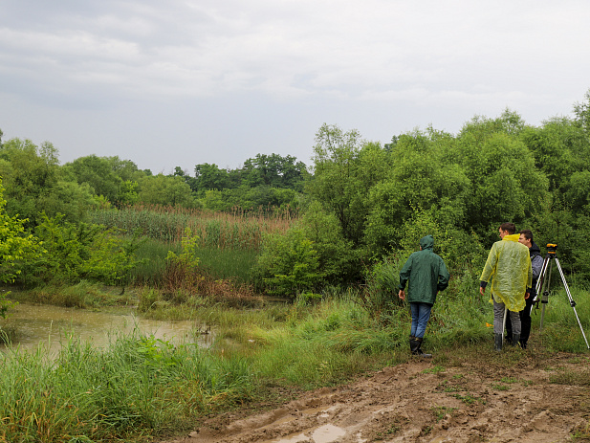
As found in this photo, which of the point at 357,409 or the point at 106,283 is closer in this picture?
the point at 357,409

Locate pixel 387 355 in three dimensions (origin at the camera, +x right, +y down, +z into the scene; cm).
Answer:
(134, 194, 695)

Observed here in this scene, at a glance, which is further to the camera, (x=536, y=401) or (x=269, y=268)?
(x=269, y=268)

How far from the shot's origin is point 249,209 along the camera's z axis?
154 ft

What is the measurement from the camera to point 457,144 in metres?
18.5

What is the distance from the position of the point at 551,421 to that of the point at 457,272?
6.12 meters

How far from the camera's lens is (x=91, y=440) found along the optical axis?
3930 millimetres

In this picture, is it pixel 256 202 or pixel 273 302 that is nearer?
pixel 273 302

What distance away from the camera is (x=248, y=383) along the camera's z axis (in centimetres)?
565

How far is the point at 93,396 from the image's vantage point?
14.6 ft

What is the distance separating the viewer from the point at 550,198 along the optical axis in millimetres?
16929

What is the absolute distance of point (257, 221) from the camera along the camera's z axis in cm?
2168

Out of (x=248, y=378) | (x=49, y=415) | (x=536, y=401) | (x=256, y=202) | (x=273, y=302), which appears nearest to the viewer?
(x=49, y=415)

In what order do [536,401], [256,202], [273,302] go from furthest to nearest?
[256,202], [273,302], [536,401]

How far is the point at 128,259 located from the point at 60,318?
4.08 m

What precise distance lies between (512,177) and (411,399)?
44.6 feet

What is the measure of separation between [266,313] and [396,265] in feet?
16.8

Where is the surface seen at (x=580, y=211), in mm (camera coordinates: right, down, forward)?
(11541, -385, 19762)

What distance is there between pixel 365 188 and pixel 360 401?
1199 centimetres

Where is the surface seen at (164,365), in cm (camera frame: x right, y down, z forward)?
(-152, 169, 551)

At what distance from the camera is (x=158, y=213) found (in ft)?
81.1

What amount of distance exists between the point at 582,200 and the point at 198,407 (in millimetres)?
20043

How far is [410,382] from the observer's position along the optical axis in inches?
224
